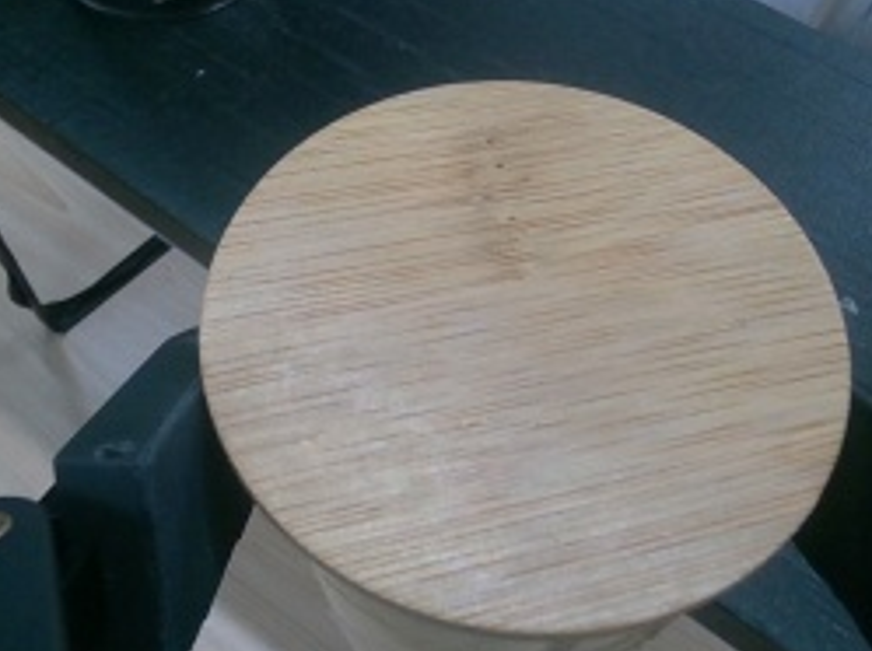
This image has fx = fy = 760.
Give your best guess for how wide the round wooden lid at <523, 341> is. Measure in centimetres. 6.5 centimetres
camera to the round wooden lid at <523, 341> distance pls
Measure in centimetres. 7.6 centimetres
